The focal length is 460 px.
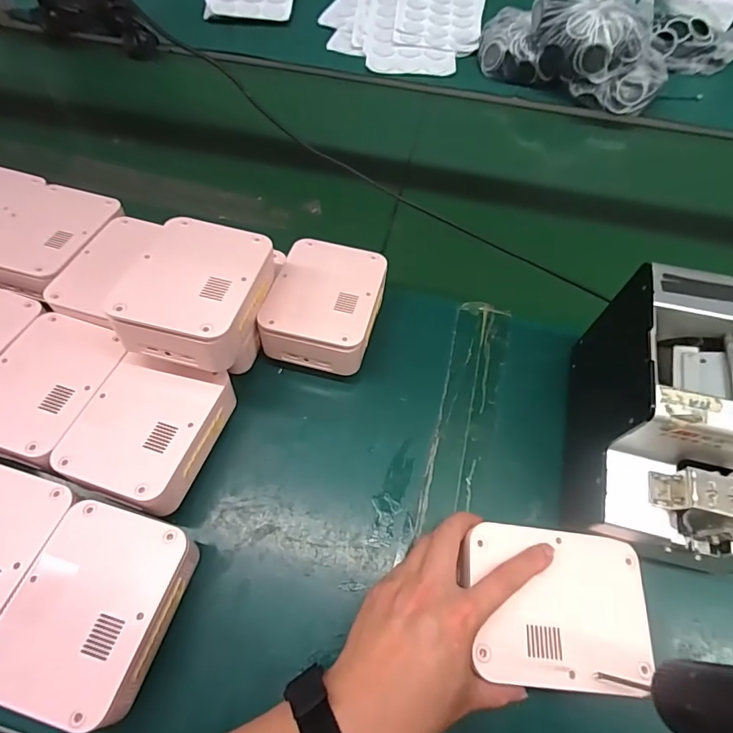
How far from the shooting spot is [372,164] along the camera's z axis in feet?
2.028

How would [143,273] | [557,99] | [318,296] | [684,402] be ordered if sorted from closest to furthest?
1. [684,402]
2. [143,273]
3. [318,296]
4. [557,99]

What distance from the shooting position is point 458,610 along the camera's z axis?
11.28 inches

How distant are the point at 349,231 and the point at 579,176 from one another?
18.31 inches

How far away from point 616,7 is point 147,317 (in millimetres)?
724

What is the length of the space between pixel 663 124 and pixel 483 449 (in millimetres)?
577

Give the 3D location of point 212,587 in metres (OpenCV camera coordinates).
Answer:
(-0.123, 0.177, 0.370)

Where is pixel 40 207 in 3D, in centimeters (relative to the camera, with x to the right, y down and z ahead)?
(-33.8, -16.5, 47.8)

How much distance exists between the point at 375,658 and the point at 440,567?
0.232 ft

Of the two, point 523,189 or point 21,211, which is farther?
point 523,189

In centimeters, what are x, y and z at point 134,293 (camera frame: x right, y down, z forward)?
(-17.9, -5.6, 35.5)

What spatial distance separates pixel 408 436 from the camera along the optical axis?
42.8 cm

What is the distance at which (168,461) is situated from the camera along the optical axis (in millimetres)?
358

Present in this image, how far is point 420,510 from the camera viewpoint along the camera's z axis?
0.398 metres

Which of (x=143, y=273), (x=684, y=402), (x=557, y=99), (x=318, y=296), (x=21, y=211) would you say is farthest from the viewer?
(x=557, y=99)

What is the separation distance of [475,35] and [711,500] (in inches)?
30.71

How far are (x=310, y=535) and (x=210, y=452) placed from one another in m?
0.115

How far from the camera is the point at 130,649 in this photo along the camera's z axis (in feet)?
0.998

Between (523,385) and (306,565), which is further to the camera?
(523,385)

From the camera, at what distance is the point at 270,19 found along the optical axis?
77.8cm

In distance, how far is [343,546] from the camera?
38.4 centimetres

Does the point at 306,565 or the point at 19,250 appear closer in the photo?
the point at 306,565

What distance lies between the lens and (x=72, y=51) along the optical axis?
2.737ft
